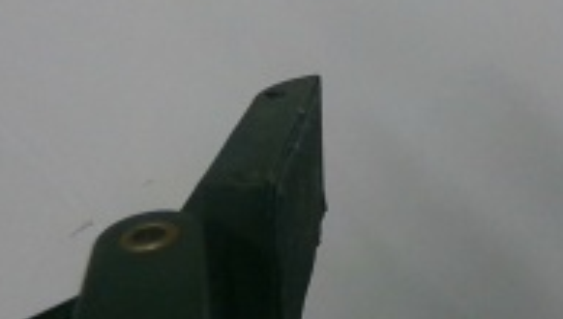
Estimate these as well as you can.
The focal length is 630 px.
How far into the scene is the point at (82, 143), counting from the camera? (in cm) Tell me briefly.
Relative to the camera, the point at (82, 143) sits at a depth of 18.2cm.

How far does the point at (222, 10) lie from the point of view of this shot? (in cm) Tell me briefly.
From where the picture was taken, the point at (222, 10) is about 19.3cm away.

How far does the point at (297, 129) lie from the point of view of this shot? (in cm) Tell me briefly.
The depth of the point at (297, 129) is 8.7cm.

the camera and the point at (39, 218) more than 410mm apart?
nope

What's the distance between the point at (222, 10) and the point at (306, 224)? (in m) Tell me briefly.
The point at (222, 10) and the point at (306, 224) are 0.119m apart.

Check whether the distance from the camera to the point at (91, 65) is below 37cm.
yep

